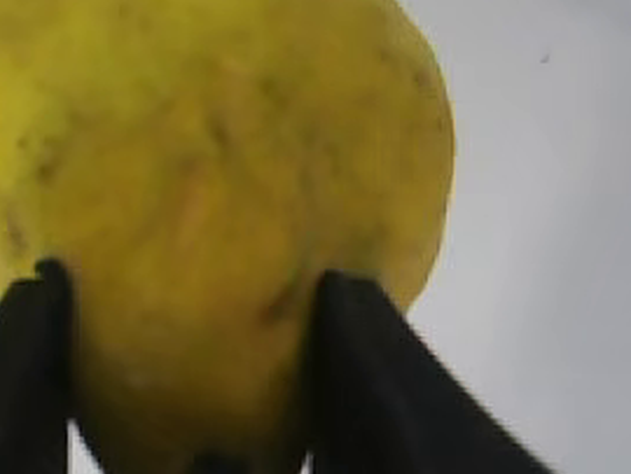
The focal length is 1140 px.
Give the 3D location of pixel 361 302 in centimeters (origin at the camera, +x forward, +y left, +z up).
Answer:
(11.2, -0.4, -0.6)

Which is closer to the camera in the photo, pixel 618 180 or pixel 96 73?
pixel 96 73

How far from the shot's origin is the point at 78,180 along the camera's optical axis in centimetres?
11.2

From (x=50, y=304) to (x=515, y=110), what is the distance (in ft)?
0.525

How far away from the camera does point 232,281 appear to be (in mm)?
109

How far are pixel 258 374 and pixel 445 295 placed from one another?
0.154m

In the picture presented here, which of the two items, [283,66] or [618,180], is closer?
[283,66]

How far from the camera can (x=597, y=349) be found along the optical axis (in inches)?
10.28

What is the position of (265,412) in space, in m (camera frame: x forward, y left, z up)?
(0.112, 0.005, -0.017)

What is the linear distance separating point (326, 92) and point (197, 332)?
30 mm

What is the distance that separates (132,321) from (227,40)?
0.030m

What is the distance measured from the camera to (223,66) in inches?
4.49

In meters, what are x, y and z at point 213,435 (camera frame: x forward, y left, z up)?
(0.110, 0.010, -0.019)

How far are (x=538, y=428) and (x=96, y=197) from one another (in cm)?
17.6

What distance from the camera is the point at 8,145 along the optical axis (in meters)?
0.117

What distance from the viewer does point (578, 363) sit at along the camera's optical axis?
262 mm

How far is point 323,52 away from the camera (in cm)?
12.1

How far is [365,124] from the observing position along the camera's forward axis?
0.124 metres

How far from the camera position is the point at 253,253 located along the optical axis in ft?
0.363

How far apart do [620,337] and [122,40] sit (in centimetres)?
17.3
